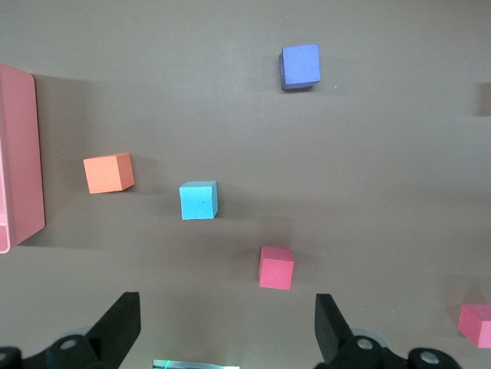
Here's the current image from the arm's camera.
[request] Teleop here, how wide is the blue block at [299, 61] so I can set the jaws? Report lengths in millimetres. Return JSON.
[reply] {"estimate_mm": 64}
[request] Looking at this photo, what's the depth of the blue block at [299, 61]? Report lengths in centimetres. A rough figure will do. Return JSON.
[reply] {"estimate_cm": 49}
